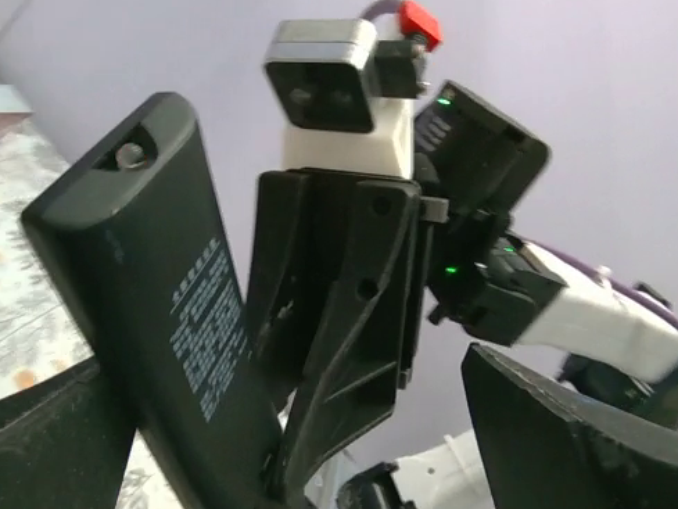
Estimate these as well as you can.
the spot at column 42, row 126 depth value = 796 mm
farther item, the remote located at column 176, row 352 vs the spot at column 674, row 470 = the remote located at column 176, row 352
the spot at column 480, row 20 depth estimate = 722 mm
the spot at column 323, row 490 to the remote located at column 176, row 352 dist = 670 mm
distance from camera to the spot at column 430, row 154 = 286 mm
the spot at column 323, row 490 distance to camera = 717 mm
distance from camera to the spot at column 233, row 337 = 143 mm
